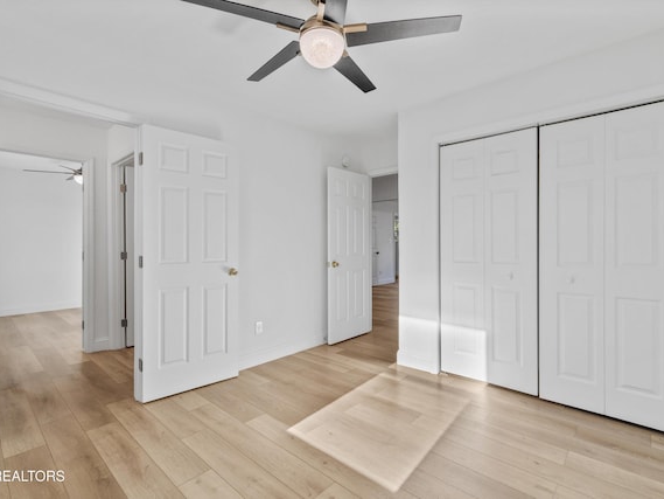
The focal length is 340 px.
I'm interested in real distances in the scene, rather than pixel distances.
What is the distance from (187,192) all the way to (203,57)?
3.33 feet

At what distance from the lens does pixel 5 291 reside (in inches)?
226

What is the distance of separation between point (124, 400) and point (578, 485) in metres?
3.00

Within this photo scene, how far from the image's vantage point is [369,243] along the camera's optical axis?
464cm

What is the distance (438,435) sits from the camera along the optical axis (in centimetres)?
217

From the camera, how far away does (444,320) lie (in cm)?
318

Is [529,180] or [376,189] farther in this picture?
[376,189]

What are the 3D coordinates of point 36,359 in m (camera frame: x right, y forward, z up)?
(-3.08, 3.61, -1.15)

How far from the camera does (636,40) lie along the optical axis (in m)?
2.23

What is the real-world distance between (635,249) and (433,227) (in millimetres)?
1424

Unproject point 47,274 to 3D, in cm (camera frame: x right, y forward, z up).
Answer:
(-508, 616, -43)

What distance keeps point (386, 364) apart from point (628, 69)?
2969 millimetres

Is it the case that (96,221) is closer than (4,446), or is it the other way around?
(4,446)

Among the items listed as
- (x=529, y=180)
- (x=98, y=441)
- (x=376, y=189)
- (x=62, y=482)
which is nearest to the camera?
(x=62, y=482)

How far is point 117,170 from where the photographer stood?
4.06 metres

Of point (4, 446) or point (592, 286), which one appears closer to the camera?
point (4, 446)

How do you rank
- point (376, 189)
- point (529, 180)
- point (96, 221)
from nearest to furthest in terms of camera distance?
point (529, 180), point (96, 221), point (376, 189)

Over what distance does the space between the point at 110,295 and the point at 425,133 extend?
389 centimetres

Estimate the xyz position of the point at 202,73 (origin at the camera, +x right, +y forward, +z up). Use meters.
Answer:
(-1.00, 2.67, 1.37)

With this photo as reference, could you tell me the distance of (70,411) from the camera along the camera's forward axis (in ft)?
8.13

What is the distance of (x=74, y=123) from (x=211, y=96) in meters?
1.89

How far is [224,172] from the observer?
307 centimetres

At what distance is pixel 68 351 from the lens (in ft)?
12.8
